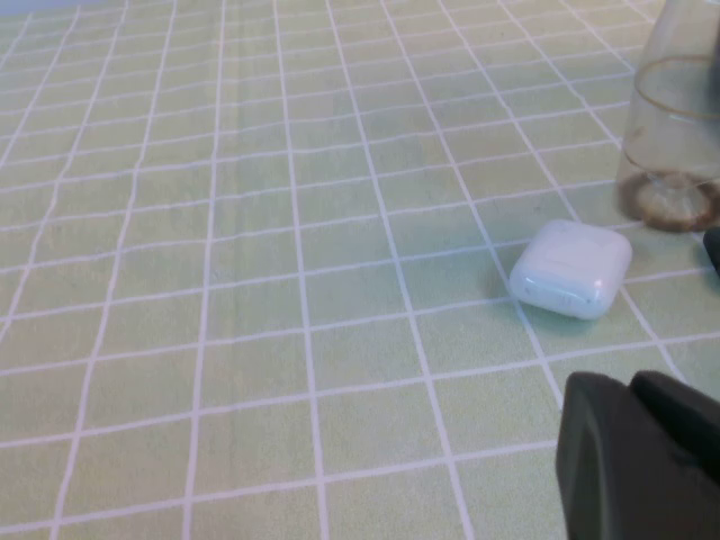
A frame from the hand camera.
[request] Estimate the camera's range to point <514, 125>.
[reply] 42.6 centimeters.
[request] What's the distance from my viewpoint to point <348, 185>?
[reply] 39.4 centimeters.
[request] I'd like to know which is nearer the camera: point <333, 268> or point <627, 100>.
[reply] Point <333, 268>.
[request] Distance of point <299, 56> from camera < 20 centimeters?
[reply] No.
